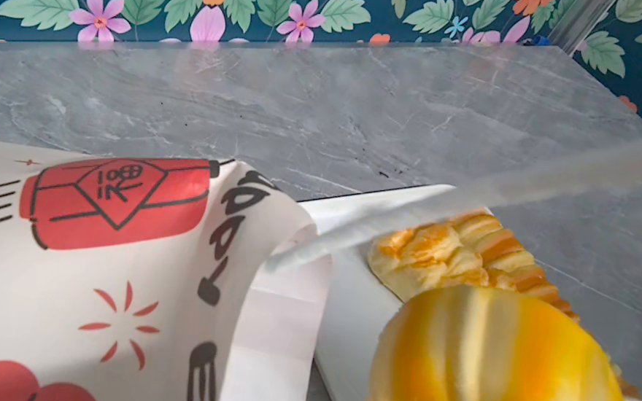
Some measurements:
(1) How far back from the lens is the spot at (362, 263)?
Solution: 15.8 inches
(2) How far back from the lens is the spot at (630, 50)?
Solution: 32.0 inches
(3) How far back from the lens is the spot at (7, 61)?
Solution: 15.6 inches
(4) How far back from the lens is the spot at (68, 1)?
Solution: 17.4 inches
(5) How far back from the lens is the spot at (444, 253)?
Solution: 15.0 inches
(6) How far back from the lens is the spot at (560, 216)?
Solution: 21.3 inches
